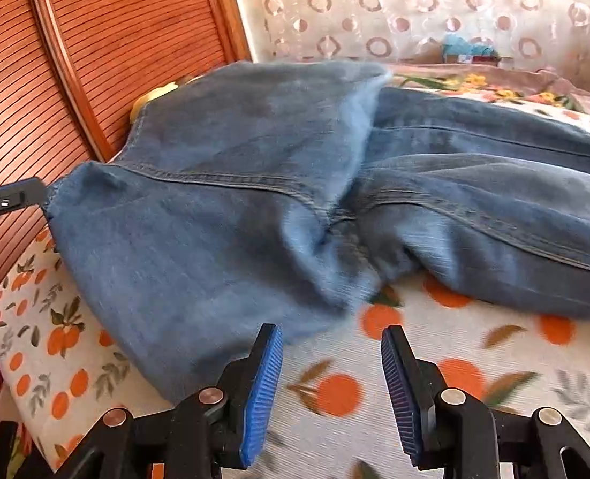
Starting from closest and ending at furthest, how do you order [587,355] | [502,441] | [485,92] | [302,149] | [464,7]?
1. [502,441]
2. [587,355]
3. [302,149]
4. [485,92]
5. [464,7]

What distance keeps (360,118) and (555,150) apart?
0.158m

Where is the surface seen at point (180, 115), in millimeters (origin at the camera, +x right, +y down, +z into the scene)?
(-108, -113, 280)

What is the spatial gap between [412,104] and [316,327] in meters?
0.187

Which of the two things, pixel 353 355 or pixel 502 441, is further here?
pixel 353 355

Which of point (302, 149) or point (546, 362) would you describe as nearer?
point (546, 362)

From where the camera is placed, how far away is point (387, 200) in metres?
0.164

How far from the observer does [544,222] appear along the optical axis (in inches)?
5.06

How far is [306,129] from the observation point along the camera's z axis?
21.3 centimetres

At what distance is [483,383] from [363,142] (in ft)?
0.525

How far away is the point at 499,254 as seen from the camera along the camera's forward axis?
137 millimetres

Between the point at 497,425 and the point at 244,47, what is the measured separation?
2.414 metres

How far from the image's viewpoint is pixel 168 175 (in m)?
0.237

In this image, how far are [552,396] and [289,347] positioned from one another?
13.0cm

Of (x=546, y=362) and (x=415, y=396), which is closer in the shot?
(x=415, y=396)

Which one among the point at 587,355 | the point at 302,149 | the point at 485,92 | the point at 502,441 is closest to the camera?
the point at 502,441

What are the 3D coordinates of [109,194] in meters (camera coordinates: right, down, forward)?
(-0.152, -0.037, 0.240)

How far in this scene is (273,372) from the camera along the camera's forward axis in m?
0.100

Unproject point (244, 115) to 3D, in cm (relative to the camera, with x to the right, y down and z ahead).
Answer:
(-4.1, -9.6, 24.6)

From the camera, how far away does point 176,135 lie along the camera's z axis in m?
0.268

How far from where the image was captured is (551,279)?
0.416 feet

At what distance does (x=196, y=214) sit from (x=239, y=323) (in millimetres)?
81

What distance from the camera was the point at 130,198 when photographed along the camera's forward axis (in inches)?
9.02
